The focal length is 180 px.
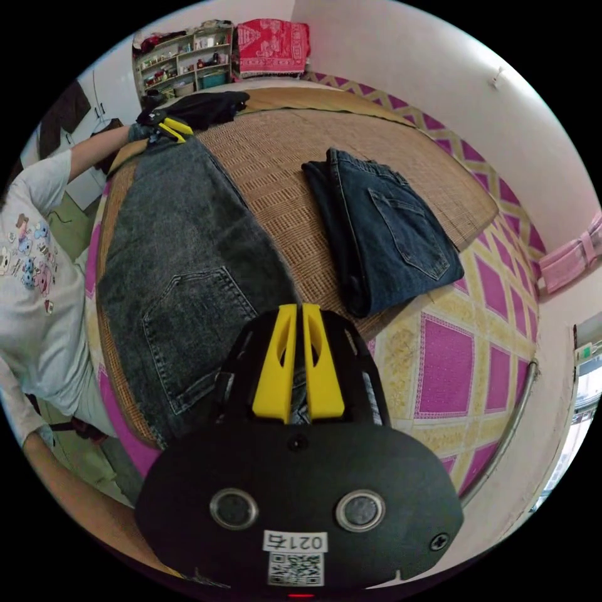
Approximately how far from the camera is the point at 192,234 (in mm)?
275

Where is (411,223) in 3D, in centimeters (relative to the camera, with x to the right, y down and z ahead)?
(22.2, -16.8, 30.2)

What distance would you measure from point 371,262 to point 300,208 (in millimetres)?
185

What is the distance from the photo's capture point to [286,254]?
11.46 inches

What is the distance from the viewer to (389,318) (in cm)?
28.4

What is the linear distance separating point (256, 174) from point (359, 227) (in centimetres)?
28.7

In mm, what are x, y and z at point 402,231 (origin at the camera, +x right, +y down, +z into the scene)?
(185, -137, 283)

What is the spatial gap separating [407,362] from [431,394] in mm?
89

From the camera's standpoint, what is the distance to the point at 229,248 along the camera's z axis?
0.281 meters

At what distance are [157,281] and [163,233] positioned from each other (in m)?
0.099

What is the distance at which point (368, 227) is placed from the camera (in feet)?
0.867

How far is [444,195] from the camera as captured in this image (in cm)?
48.9

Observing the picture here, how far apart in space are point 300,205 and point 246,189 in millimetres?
128

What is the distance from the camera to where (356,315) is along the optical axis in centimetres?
25.2

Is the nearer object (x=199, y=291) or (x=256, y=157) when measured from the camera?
(x=199, y=291)

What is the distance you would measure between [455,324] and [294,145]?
0.658m

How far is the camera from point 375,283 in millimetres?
237

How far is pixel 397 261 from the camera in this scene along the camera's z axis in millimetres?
251

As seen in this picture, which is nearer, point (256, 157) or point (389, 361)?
point (389, 361)

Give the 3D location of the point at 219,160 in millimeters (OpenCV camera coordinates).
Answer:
(-223, -389, 353)
